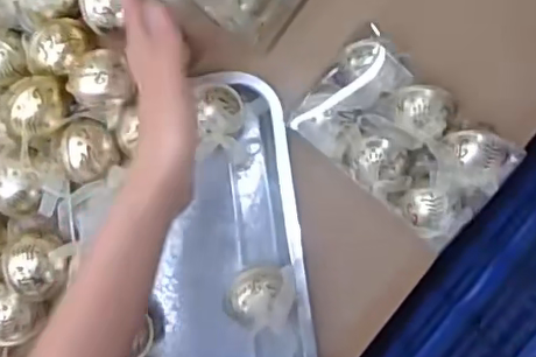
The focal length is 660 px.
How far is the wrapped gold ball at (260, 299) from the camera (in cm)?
54.9
